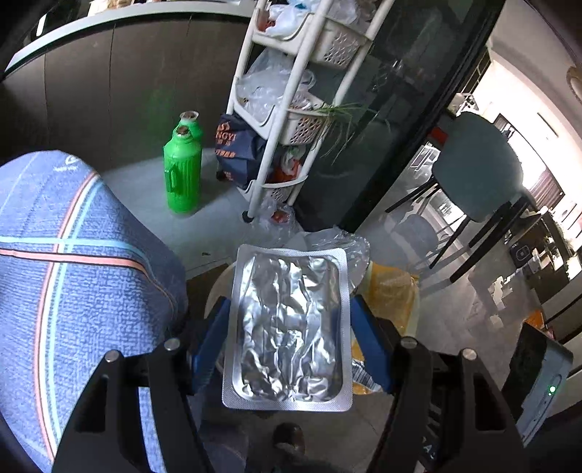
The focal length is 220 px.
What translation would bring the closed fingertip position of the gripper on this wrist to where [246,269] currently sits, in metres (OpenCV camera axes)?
(-0.027, -0.018, 0.001)

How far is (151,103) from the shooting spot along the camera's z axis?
26.16 inches

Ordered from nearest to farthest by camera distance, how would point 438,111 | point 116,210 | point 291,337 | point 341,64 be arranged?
point 291,337, point 116,210, point 438,111, point 341,64

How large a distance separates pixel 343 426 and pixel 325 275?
0.747 meters

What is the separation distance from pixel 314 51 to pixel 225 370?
0.631 metres

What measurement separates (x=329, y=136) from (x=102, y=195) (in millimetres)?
717

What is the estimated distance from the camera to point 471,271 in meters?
1.434

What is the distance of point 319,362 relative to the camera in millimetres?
99

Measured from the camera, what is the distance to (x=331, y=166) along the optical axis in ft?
2.510

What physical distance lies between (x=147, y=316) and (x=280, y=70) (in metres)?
0.774

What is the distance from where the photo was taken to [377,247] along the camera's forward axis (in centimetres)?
112.8

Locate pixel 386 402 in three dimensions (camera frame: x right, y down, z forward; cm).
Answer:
(36.0, 61.0, 63.4)

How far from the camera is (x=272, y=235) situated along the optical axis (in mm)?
898

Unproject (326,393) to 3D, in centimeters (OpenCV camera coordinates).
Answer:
(1.7, 7.6, 9.2)

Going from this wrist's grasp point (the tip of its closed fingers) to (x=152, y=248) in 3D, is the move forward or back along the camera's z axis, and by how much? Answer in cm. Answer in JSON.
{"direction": "forward", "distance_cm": 3.6}

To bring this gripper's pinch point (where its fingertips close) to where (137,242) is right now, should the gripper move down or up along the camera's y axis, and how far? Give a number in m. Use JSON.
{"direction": "up", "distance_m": 0.034}

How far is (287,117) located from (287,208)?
42.3cm

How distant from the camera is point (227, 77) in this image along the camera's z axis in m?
0.773

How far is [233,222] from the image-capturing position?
886mm

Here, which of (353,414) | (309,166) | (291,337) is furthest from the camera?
(309,166)

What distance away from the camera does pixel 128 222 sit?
14.3 centimetres

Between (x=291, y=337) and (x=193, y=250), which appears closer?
(x=291, y=337)

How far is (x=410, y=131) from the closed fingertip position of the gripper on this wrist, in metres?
0.592

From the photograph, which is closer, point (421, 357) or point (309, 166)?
point (421, 357)

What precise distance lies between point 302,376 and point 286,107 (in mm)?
609

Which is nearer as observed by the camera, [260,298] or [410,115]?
[260,298]

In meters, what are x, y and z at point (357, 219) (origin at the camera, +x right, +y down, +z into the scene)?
(0.237, -0.080, 0.790)
